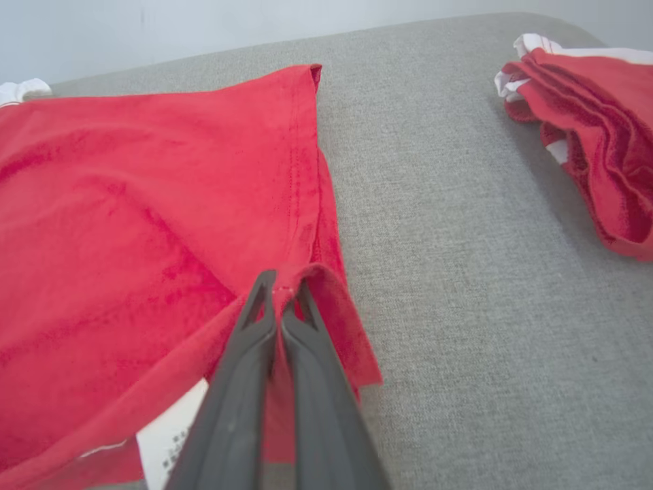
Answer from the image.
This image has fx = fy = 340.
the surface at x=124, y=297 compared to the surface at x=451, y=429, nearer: the surface at x=451, y=429
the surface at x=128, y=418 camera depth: 11 centimetres
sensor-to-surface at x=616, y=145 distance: 16 centimetres
